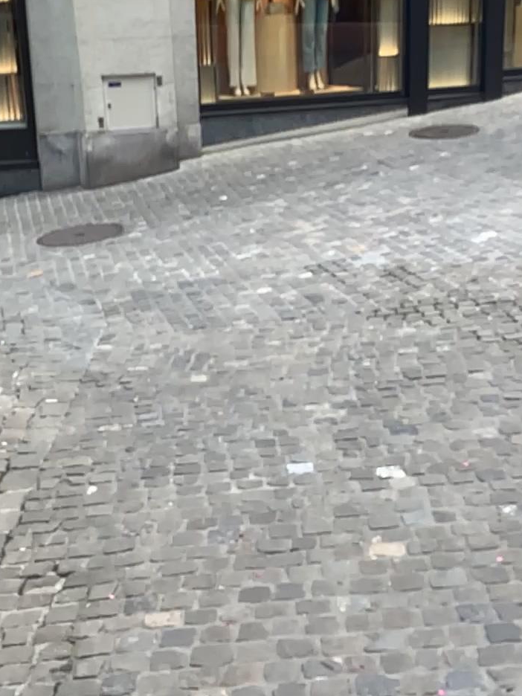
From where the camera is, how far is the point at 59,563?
3.58 meters

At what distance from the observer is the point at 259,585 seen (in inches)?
131

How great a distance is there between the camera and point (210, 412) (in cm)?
475

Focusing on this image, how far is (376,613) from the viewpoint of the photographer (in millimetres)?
3105

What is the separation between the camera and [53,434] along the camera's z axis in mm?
4636

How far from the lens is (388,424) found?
4.48 meters

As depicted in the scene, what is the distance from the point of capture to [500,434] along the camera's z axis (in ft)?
14.0
